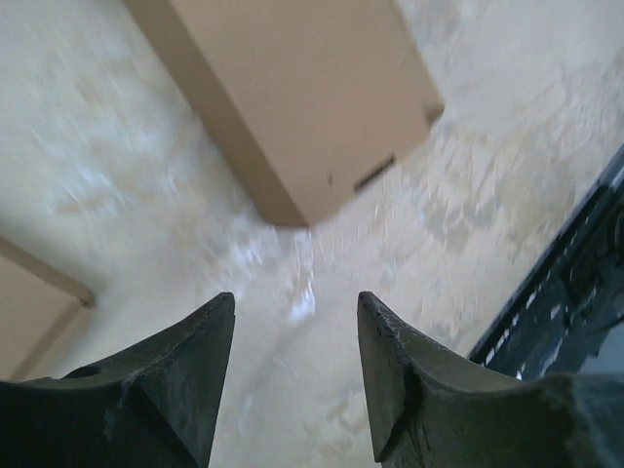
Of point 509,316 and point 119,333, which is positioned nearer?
point 119,333

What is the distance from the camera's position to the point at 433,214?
285 mm

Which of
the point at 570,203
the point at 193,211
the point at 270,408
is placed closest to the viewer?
the point at 193,211

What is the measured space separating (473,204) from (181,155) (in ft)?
0.741

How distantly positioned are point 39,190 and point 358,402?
0.223 m

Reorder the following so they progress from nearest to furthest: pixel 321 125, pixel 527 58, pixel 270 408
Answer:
pixel 321 125, pixel 270 408, pixel 527 58

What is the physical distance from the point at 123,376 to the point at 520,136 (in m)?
0.358

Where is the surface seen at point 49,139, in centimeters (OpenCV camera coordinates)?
(-12.1, -4.4, 16.9)

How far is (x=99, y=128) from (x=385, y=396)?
17.3 cm

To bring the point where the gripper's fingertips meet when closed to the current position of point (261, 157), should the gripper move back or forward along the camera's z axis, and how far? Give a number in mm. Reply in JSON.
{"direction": "forward", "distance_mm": 21}

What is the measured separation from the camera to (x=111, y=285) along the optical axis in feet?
0.606

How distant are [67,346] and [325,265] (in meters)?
0.143

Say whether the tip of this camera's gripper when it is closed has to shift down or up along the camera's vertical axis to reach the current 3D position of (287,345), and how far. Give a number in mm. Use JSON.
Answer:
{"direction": "down", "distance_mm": 42}

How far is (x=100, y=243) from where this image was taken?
0.181 m

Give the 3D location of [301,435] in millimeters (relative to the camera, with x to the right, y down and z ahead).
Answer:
(-10, 127, 241)

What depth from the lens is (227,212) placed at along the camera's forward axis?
0.210 meters

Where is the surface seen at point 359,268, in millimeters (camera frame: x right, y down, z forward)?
(28, 21, 255)

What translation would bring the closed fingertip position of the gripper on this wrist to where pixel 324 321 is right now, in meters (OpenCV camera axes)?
(0.013, 0.029, 0.096)

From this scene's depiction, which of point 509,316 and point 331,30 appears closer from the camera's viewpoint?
point 331,30

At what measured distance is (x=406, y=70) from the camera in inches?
7.85

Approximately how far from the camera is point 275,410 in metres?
0.231

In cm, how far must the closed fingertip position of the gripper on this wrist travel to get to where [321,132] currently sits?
8.0

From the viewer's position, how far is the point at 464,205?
0.988 ft

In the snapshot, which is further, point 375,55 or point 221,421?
point 221,421

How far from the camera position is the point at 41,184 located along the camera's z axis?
0.169 meters

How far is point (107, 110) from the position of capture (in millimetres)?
180

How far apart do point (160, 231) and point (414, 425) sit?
16.4 cm
